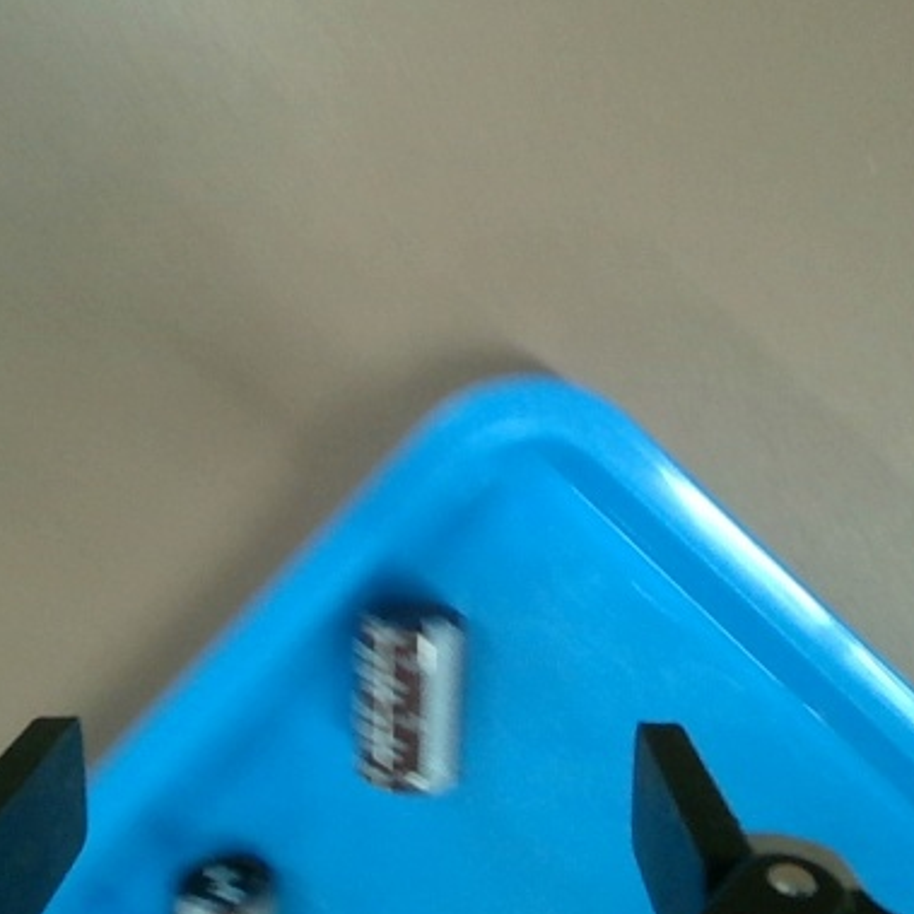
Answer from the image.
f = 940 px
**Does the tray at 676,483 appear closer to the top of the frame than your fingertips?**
Yes.

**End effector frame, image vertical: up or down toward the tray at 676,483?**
Up, in the image.

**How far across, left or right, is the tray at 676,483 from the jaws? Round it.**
Should be 8cm to the right.

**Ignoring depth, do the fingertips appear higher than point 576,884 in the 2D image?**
Yes.

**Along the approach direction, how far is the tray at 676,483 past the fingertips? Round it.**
About 8cm.

